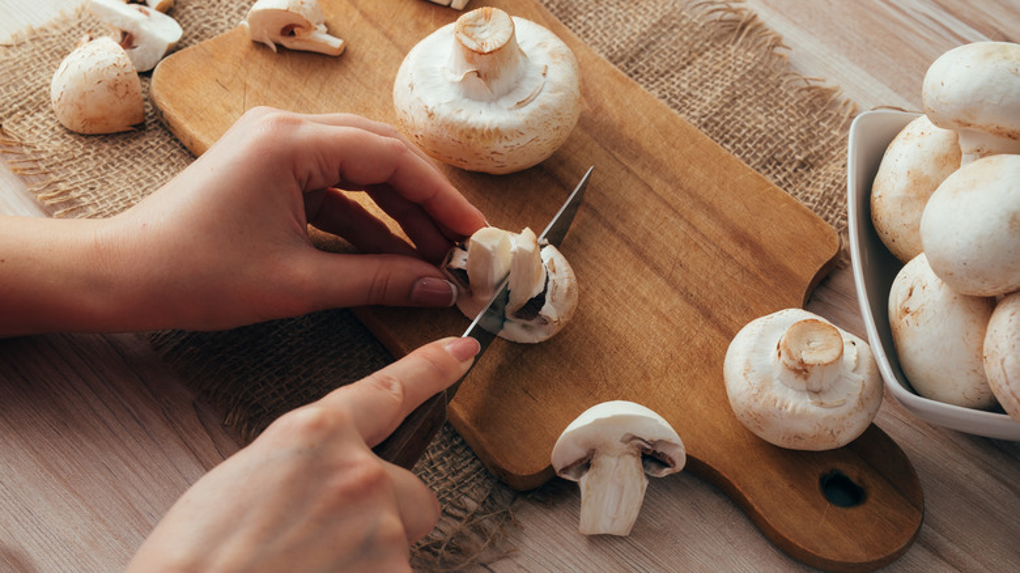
In this image, the depth of the knife located at (480,331) is roughly 509 millimetres.
